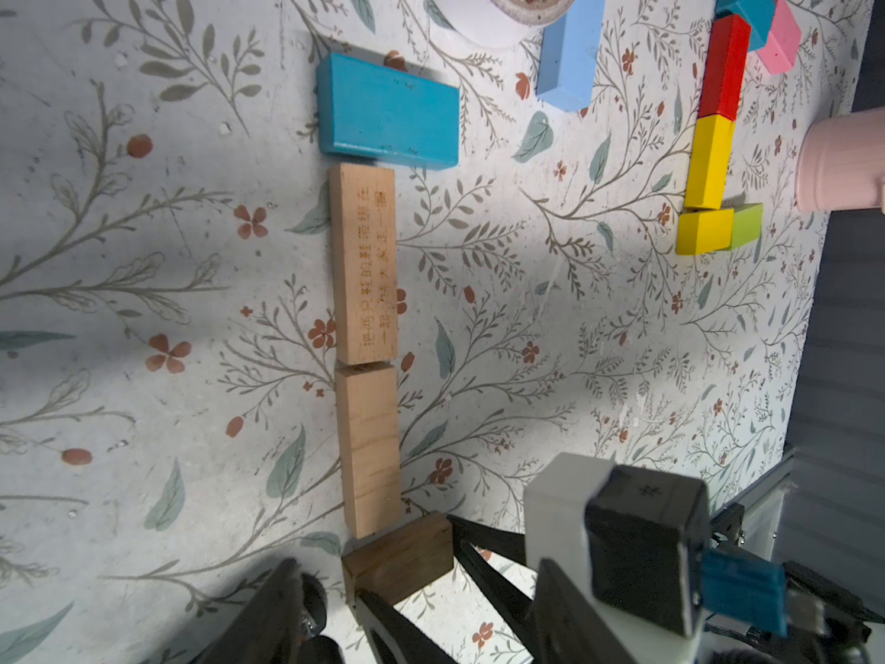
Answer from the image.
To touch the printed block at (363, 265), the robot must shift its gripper 0.02 m to the left, 0.05 m up and 0.10 m forward.
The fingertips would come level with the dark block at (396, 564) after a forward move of 0.07 m.
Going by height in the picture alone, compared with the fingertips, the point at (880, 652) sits lower.
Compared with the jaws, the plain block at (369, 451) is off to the left.
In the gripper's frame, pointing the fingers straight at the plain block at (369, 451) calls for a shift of 0.02 m to the left and 0.03 m down.
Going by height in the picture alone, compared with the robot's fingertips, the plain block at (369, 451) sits higher.
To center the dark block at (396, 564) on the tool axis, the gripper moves 0.01 m to the left and 0.09 m down.
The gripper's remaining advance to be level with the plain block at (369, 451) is 0.08 m.
